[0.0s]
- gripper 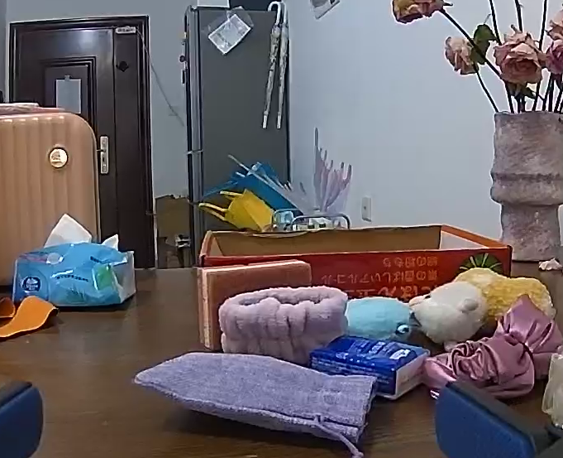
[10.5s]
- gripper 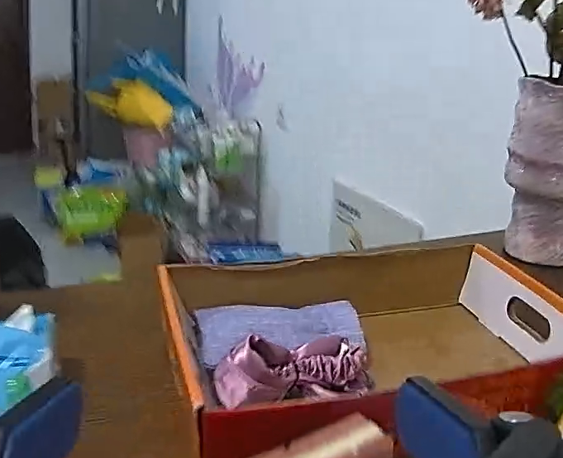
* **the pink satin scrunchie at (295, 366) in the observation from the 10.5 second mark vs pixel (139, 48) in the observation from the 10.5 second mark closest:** the pink satin scrunchie at (295, 366) in the observation from the 10.5 second mark
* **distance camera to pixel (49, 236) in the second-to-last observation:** 0.71 m
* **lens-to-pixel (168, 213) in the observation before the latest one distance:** 4.77 m
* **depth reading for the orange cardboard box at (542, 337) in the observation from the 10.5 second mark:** 0.52 m
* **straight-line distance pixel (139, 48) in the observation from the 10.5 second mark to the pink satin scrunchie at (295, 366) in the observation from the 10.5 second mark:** 2.77 m
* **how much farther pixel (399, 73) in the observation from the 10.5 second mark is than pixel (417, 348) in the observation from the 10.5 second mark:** 0.87 m
